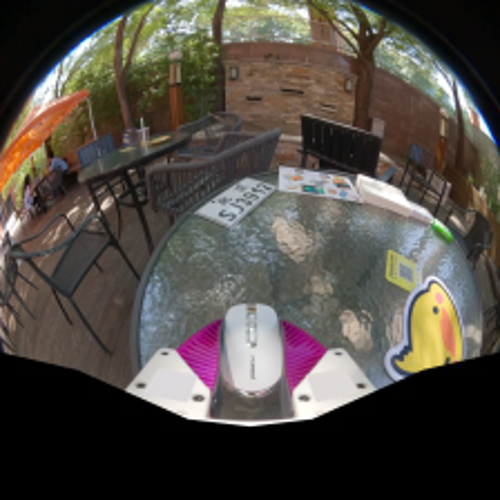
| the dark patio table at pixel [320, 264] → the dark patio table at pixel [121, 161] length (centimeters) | 99 |
